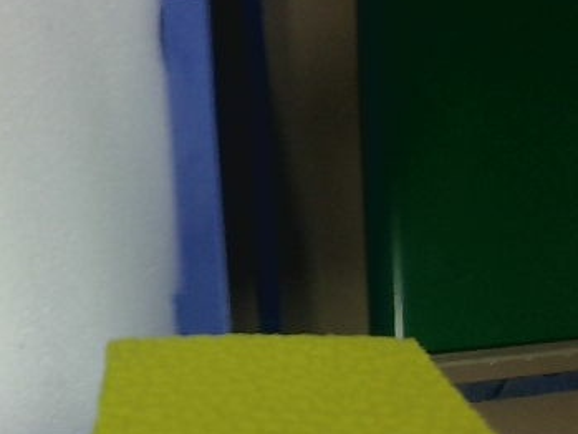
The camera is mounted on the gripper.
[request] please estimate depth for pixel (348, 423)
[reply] Around 11.9 cm
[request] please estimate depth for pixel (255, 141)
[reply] Around 33.0 cm
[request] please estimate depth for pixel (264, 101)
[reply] Around 32.8 cm
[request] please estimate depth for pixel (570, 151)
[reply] Around 27.4 cm
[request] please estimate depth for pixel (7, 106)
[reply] Around 29.2 cm
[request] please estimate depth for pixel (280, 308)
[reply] Around 34.3 cm
